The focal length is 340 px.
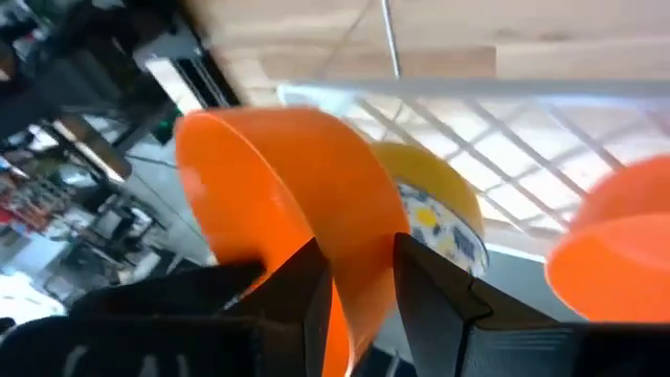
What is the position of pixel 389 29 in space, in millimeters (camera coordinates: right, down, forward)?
(53, -162, 338)

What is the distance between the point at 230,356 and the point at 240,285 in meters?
0.163

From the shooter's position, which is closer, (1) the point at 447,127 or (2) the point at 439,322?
(2) the point at 439,322

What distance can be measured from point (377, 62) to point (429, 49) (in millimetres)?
65

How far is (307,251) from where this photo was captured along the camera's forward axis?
0.088 m

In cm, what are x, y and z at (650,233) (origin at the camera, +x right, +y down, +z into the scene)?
(15.6, 2.0, 16.6)

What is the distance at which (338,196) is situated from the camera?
9.7cm

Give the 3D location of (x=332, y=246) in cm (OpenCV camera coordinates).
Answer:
(-0.1, 1.5, 9.0)

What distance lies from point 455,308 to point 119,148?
5.796ft

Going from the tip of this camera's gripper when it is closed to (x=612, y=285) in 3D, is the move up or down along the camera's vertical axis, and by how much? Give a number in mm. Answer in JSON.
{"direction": "down", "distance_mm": 32}

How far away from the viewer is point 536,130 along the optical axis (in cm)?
17.1

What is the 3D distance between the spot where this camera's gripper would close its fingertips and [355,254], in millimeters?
15

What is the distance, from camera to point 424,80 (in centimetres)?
36.1

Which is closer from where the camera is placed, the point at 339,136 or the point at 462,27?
the point at 339,136

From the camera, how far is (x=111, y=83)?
15.38 inches

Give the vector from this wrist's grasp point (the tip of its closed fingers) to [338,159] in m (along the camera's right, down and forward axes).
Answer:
(-0.010, -0.029, -0.005)

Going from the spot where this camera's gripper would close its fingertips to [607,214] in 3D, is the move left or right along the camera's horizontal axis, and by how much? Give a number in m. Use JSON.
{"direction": "right", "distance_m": 0.099}

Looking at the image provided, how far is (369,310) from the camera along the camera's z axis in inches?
3.91

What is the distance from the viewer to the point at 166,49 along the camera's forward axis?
46.0 cm

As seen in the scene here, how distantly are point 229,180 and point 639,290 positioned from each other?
229 millimetres

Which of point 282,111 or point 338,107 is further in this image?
point 338,107

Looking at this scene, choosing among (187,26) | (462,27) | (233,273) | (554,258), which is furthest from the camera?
(187,26)

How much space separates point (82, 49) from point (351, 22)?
0.958 ft

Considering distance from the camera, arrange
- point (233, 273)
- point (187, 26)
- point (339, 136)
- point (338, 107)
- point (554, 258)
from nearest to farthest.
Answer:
point (339, 136) < point (554, 258) < point (233, 273) < point (338, 107) < point (187, 26)

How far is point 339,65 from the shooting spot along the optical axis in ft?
1.343

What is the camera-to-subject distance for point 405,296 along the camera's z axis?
0.300ft

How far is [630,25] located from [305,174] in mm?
282
